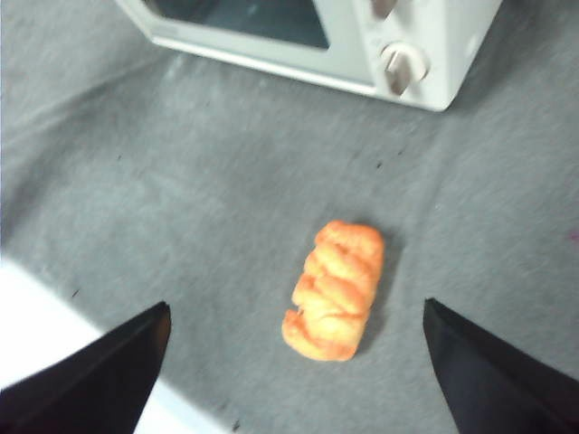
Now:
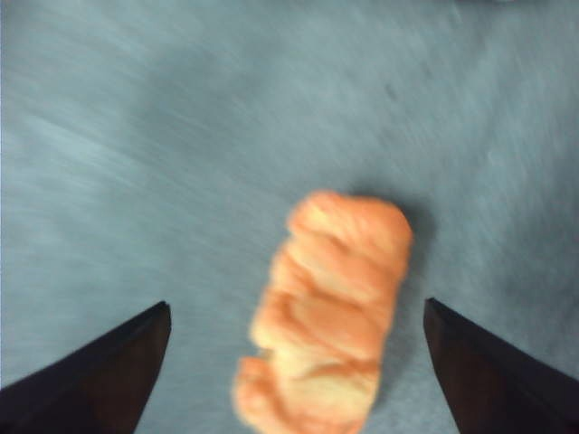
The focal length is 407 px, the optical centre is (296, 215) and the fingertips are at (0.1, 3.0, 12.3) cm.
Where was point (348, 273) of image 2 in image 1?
[346, 264]
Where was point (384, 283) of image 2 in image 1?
[366, 270]
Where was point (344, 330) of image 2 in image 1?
[342, 294]
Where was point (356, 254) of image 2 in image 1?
[351, 254]
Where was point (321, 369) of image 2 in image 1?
[329, 315]
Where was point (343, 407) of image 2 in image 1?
[340, 334]
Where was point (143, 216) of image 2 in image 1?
[227, 236]
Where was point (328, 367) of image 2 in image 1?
[333, 314]
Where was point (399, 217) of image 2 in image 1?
[377, 235]
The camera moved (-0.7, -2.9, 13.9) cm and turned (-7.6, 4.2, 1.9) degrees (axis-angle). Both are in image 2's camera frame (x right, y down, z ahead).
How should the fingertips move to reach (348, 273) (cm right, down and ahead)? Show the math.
In image 1: (346, 264)
Lens distortion: small
With the camera's turn undone = (346, 264) rotated by (7.6, -4.2, -1.9) degrees = (316, 208)
Parallax in y = 208 - 273 = -65 px
Pixels from centre = 208 - 215 = -7 px
Depth = (focal length · move down - pixels from centre · move ahead) / parallax = (407 · (-2.9) - (-7) · 13.9) / (-65) = (-1180.3 - (-97.3)) / (-65) = -1083 / (-65) = 16.7 cm
Right of the camera = (x - centre x) · depth / focal length = (348 - 296) · 16.7 / 407 = 2.1 cm
Down from the camera = (y - centre y) · depth / focal length = (273 - 215) · 16.7 / 407 = 2.4 cm
From the fingertips = (right, down, depth) - fingertips = (2.1, 2.4, 16.7) - (0.1, 3.0, 12.3) = (2.0, -0.6, 4.4) cm
Would the fingertips close on that exact spot? no
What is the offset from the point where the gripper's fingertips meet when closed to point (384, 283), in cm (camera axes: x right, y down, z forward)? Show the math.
In image 1: (366, 270)
Lens distortion: small
With the camera's turn undone = (366, 270) rotated by (7.6, -4.2, -1.9) degrees = (336, 214)
Parallax in y = 214 - 283 = -69 px
Pixels from centre = 214 - 215 = -1 px
Depth = (focal length · move down - pixels from centre · move ahead) / parallax = (407 · (-2.9) - (-1) · 13.9) / (-69) = (-1180.3 - (-13.9)) / (-69) = -1166.4 / (-69) = 16.9 cm
Right of the camera = (x - centre x) · depth / focal length = (384 - 296) · 16.9 / 407 = 3.7 cm
Down from the camera = (y - centre y) · depth / focal length = (283 - 215) · 16.9 / 407 = 2.8 cm
From the fingertips = (right, down, depth) - fingertips = (3.7, 2.8, 16.9) - (0.1, 3.0, 12.3) = (3.6, -0.2, 4.6) cm
Would the fingertips close on that exact spot? no
